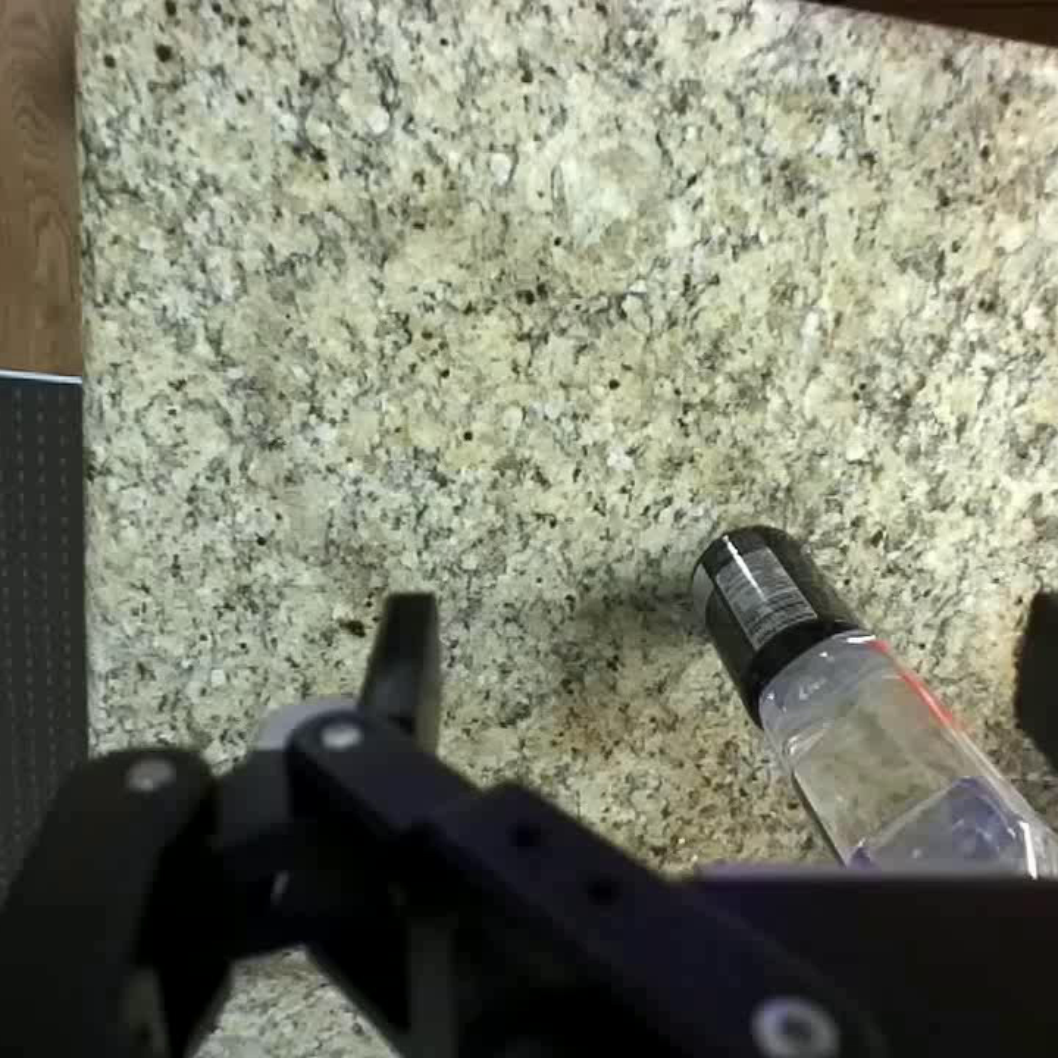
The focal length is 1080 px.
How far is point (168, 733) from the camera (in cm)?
57.4
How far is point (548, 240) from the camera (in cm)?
48.9
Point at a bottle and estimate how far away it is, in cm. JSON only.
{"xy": [911, 803], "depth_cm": 36.1}
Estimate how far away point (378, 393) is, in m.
0.510
